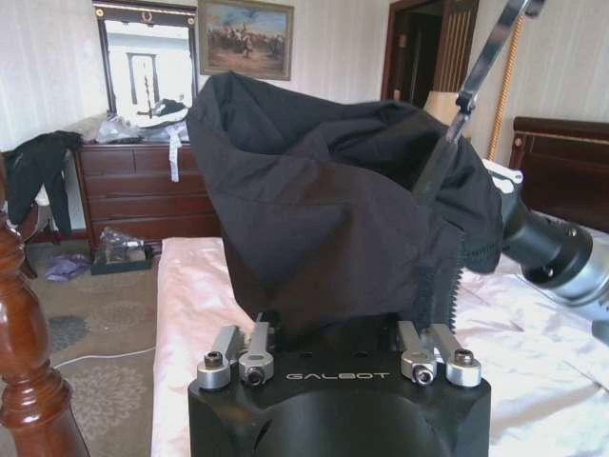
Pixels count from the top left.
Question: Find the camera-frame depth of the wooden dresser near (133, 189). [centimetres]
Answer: 290.4

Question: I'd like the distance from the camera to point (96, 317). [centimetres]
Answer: 220.3

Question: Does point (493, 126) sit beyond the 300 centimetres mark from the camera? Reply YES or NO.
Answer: NO

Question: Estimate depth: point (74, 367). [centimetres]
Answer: 180.1

